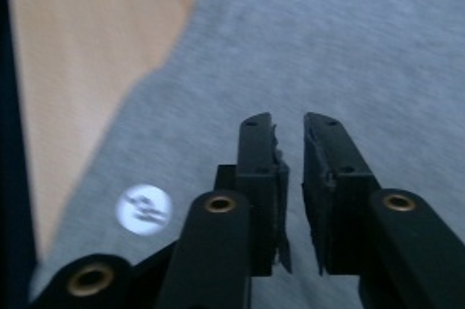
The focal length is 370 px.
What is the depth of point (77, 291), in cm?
5.4
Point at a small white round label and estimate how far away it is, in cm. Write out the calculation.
Pixel: (141, 209)
Edge pixels: (116, 210), (172, 210)
Size in pixels = 172 - 116 = 56 px
Physical size ≈ 2.1 cm
Distance = focal length × physical size / size in pixels = 370 × 2.1 / 56 = 13.9 cm
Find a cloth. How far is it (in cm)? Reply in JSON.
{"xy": [425, 43], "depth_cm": 16.9}
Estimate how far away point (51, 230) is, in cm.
13.7
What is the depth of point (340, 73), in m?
0.163
